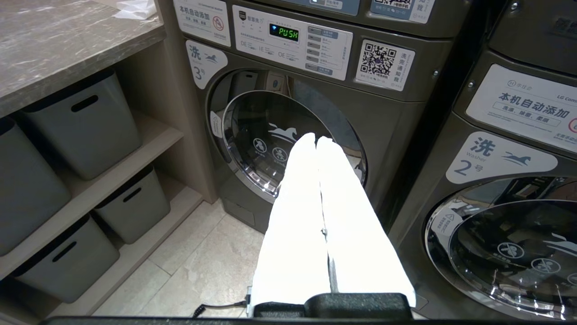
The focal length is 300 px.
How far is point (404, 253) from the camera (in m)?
0.921
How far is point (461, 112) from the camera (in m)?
0.570
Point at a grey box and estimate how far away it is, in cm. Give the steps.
Pixel: (135, 208)
Opposite edges: (111, 227), (160, 187)
Apparent span = sqrt((160 - 111)**2 + (227 - 187)**2) = 63 px
Physical span ~ 22.9 cm
Distance = focal length * physical span / apparent span = 300 * 22.9 / 63 = 109.0 cm
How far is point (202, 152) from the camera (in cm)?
117.5
